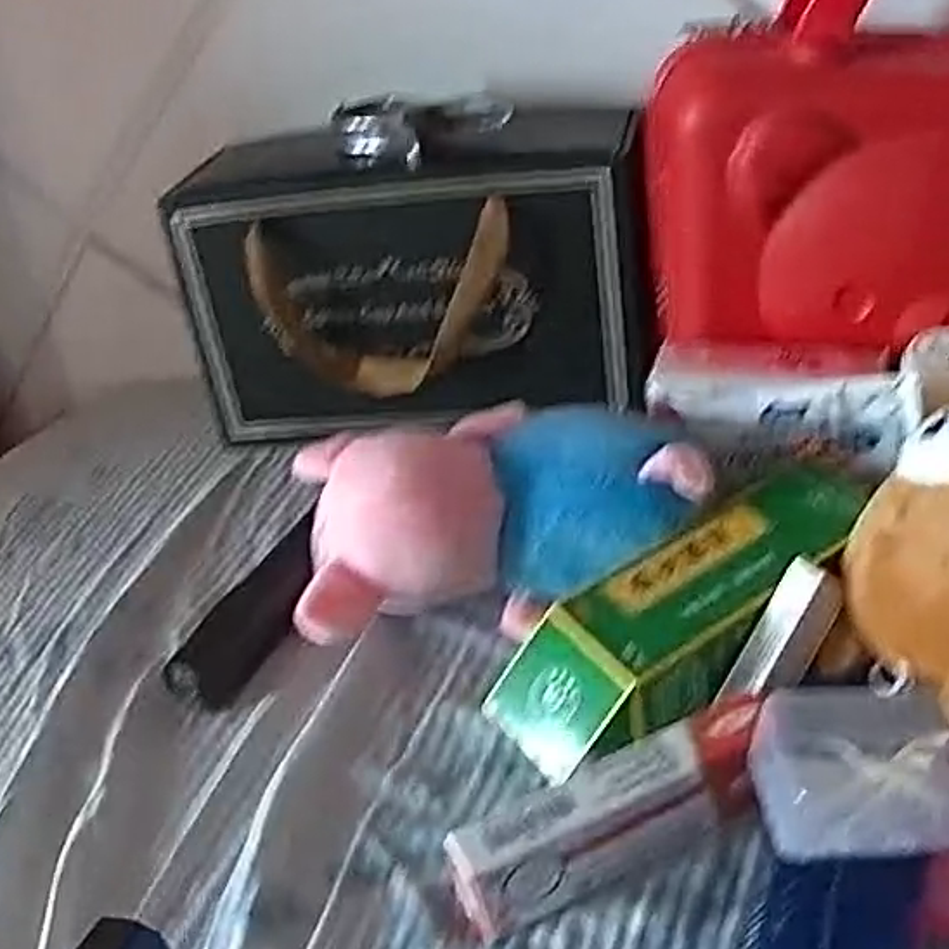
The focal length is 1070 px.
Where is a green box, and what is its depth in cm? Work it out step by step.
Location: (632, 652)
Endpoints: (647, 552), (723, 674)
Size in the image = sqrt((723 - 647)**2 + (674 - 552)**2) = 144 px
Real size ~ 6.3 cm
Distance from the camera = focal length * real size / size in the image = 1070 * 6.3 / 144 = 46.8 cm
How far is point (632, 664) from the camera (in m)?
0.44
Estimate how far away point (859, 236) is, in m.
0.51
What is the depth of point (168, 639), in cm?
54.3
